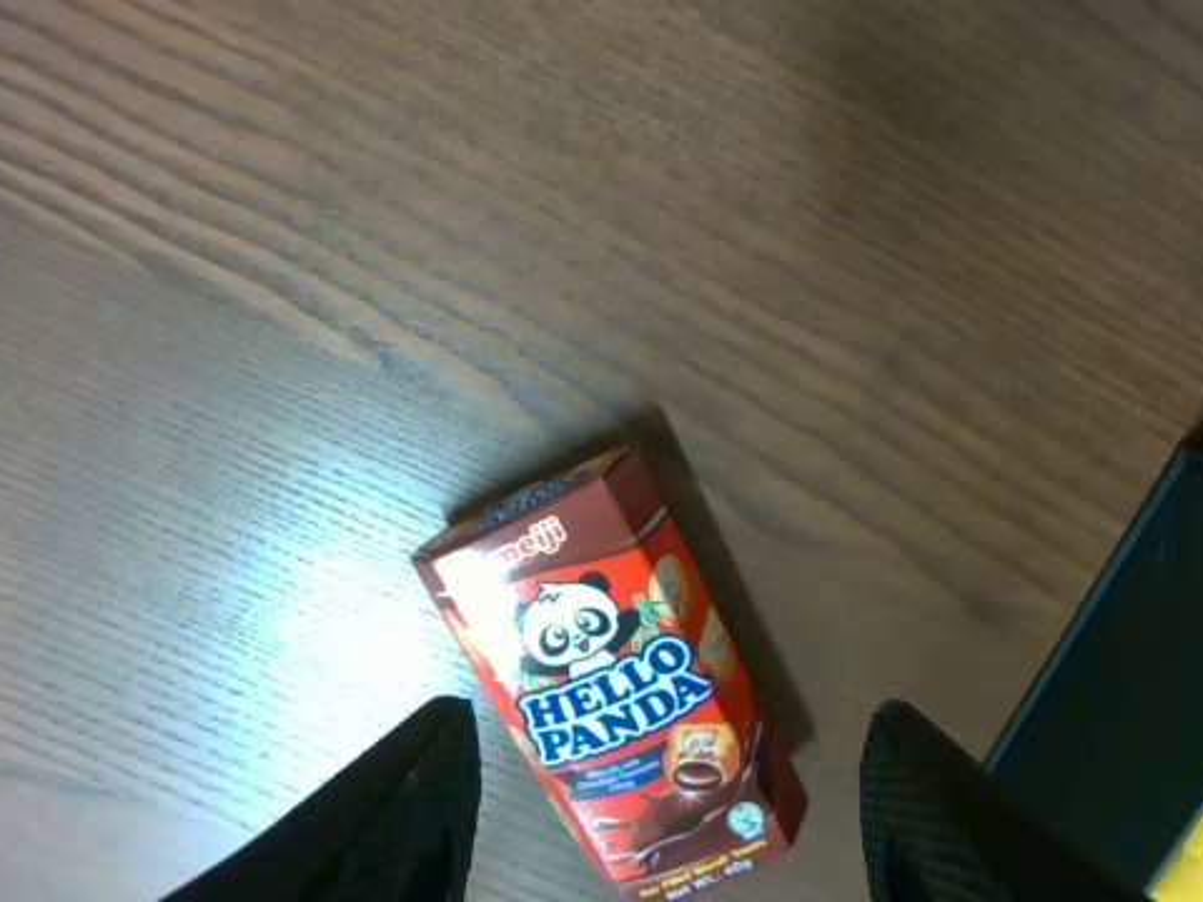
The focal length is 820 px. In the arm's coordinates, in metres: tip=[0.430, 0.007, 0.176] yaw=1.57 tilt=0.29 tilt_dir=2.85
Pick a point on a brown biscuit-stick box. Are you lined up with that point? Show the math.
Brown biscuit-stick box: at (562, 575)
Going straight down, the gripper lands at: (618, 478)
Error right in the picture ≈ -0.017 m
Error up in the picture ≈ -0.028 m
Picture right, in the arm's axes = (cos(yaw), sin(yaw)) = (cos(1.57), sin(1.57)) = (0.001, 1.000)
Picture up, in the arm's axes = (-sin(yaw), cos(yaw)) = (-1.000, 0.001)
Move = error right × picture right + error up × picture up = -0.017 × (0.001, 1.000) + (-0.028) × (-1.000, 0.001) = (0.028, -0.017) m
Target = tip + move = (0.430, 0.007) + (0.028, -0.017) = (0.458, -0.010) m
Distance to move = √(0.028² + (-0.017)²) = 0.033 m
Lined up (within 0.02 m)? 0.033 ≥ 0.02, so no
